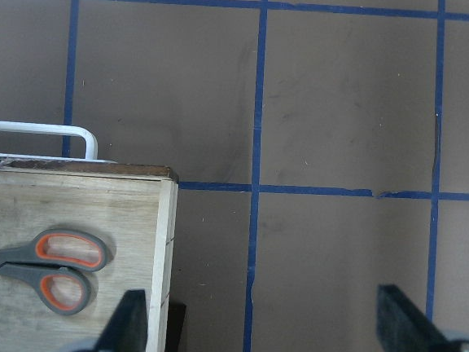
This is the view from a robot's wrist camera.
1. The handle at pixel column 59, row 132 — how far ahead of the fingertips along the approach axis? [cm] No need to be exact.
~21 centimeters
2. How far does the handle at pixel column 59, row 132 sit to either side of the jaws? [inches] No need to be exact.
left by 7 inches
